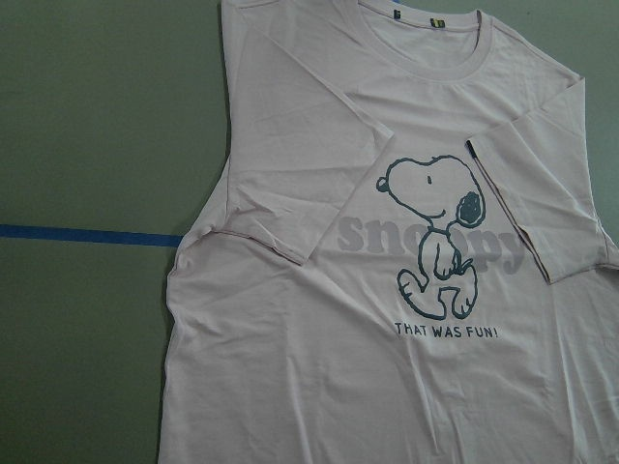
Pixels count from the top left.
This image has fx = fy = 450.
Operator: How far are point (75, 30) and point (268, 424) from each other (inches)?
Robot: 15.0 in.
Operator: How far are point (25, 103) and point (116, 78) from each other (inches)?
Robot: 3.0 in.
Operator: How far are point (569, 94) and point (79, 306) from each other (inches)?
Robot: 22.8 in.
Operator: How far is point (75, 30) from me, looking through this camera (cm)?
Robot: 40.1 cm.
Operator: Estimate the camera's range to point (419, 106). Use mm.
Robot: 482 mm.
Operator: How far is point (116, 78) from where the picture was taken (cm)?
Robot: 39.9 cm.
